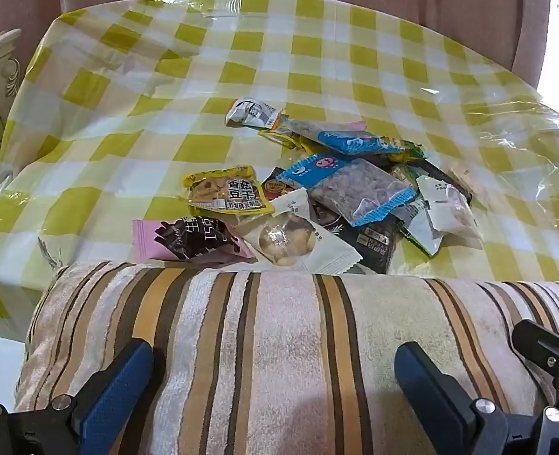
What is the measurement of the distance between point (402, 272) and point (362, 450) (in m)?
0.168

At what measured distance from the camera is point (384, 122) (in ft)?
1.317

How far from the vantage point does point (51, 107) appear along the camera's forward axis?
279mm

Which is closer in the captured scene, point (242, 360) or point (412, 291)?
point (242, 360)

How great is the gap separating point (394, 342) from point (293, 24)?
59.2 centimetres

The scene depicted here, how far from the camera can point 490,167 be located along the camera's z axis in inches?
14.98

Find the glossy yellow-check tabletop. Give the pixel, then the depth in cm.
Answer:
(279, 45), 47.6 cm

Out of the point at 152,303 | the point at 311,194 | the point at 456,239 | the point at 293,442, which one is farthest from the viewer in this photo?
the point at 456,239

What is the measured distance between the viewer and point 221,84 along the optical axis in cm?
41.9

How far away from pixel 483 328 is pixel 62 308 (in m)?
0.223

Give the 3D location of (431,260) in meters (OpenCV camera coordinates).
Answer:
(0.137, 0.027, 0.232)

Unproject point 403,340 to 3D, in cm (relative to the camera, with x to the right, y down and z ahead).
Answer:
(5.5, 4.8, 11.1)

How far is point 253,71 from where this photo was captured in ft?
1.483

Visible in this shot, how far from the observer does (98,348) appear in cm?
10.3

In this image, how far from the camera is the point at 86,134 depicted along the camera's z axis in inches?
12.32

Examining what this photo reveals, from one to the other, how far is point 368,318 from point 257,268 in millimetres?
98

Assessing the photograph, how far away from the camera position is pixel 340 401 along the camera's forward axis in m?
0.089

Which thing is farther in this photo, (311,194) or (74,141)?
(74,141)
